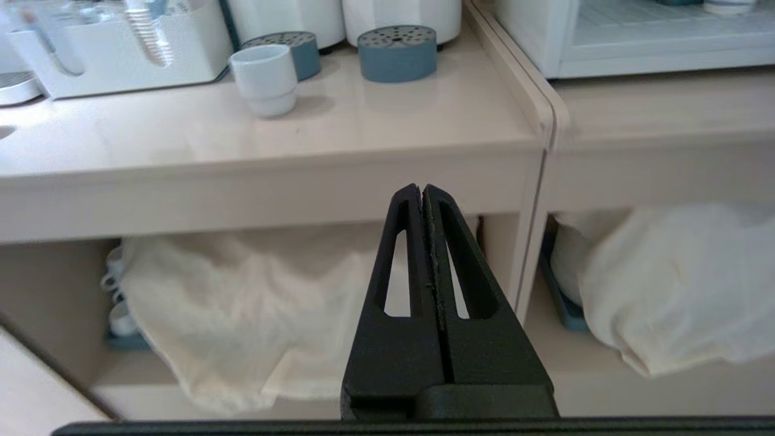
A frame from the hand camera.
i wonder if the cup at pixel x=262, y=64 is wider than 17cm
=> no
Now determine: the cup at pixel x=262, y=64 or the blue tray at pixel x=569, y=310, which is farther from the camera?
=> blue tray
